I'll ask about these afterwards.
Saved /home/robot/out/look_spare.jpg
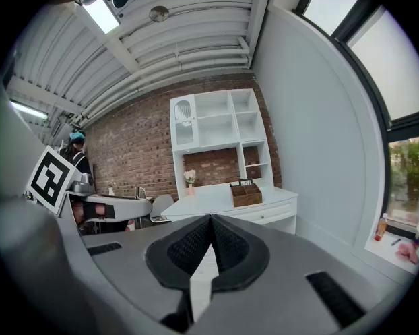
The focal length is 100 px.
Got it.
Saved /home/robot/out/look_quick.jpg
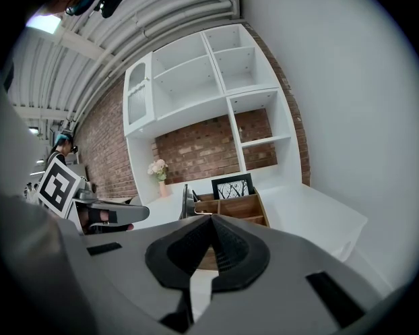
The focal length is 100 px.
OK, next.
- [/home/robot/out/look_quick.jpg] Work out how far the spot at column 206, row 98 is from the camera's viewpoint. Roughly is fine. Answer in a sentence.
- The camera is separated from the spot at column 206, row 98 by 68 centimetres.
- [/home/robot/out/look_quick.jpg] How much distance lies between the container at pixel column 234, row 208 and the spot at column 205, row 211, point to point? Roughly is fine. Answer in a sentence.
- The distance from the container at pixel column 234, row 208 to the spot at column 205, row 211 is 8 centimetres.
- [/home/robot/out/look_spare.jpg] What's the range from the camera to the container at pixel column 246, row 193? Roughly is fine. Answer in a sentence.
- The container at pixel column 246, row 193 has a depth from the camera of 66 centimetres.
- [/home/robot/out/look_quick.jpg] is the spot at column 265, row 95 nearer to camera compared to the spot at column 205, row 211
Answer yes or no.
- no
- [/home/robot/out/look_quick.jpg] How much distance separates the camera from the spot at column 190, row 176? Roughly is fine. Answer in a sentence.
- The camera is separated from the spot at column 190, row 176 by 87 centimetres.
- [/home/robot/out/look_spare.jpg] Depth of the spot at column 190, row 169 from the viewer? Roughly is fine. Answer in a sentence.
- The spot at column 190, row 169 has a depth from the camera of 135 centimetres.
